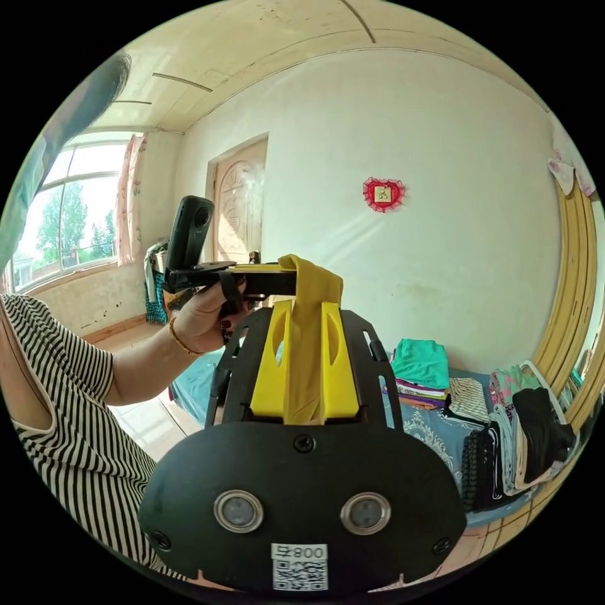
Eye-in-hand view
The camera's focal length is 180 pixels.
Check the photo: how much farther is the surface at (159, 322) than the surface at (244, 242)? About 1.5 ft.
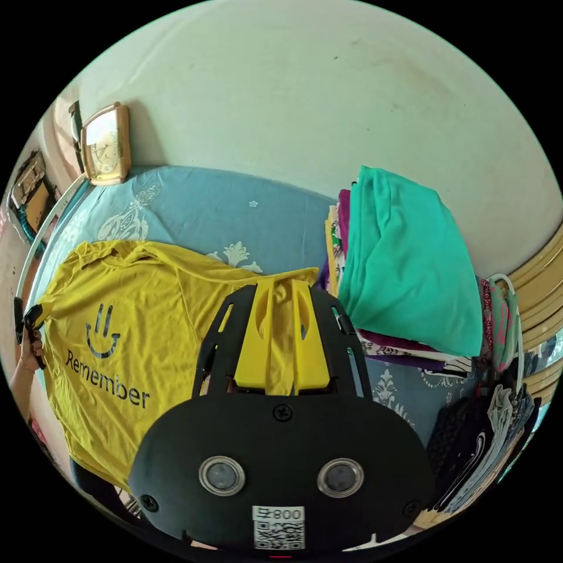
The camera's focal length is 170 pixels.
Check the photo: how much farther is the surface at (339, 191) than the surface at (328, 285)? About 0.5 ft.
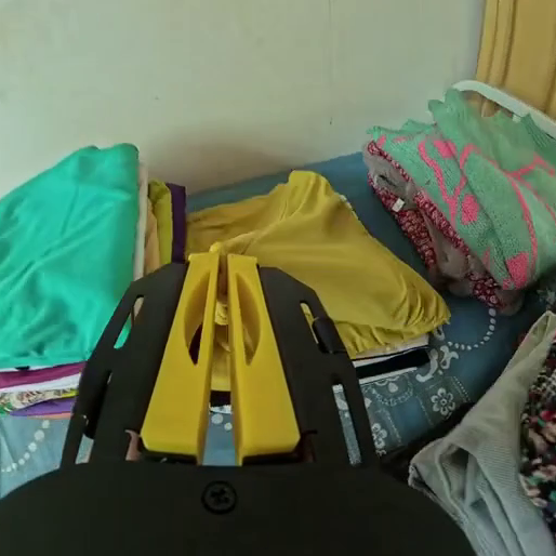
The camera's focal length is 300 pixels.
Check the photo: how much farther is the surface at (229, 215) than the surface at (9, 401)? About 0.9 ft.
